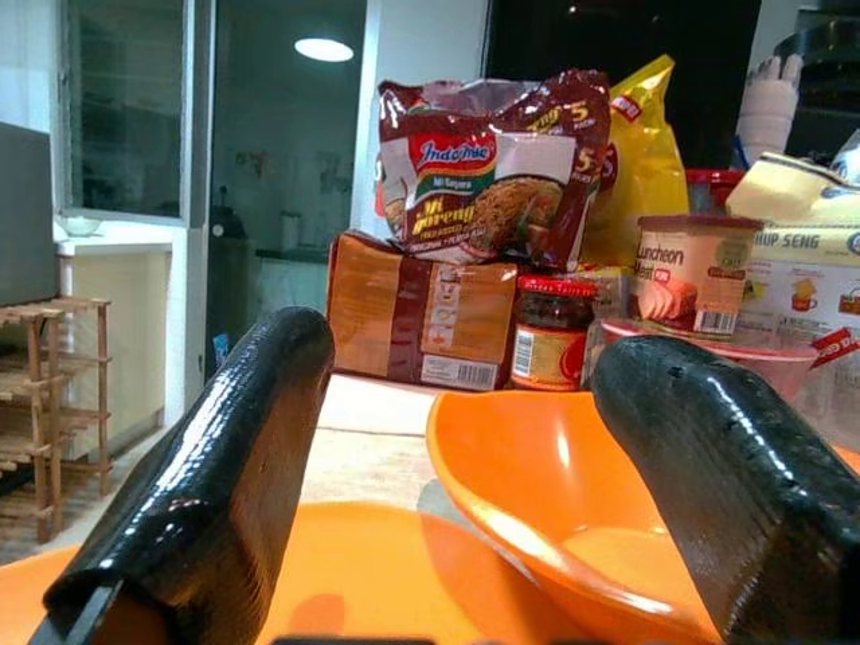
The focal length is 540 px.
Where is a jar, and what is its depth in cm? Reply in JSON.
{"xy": [554, 305], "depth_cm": 41.3}
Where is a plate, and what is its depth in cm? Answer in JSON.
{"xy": [371, 570], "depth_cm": 19.7}
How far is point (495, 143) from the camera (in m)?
0.446
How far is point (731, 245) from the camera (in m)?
0.346
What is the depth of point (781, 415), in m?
0.066
